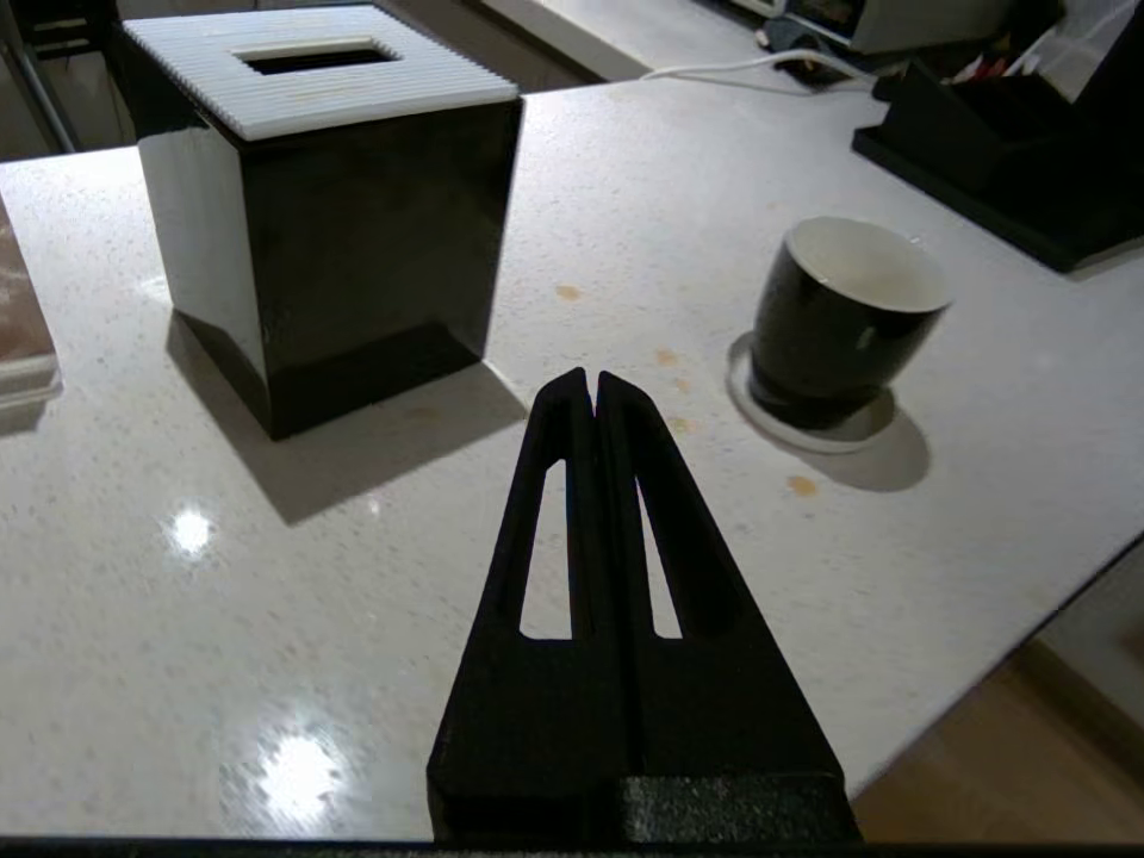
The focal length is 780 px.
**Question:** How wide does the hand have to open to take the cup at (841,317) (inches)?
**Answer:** 3.3 inches

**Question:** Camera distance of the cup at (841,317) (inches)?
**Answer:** 15.2 inches

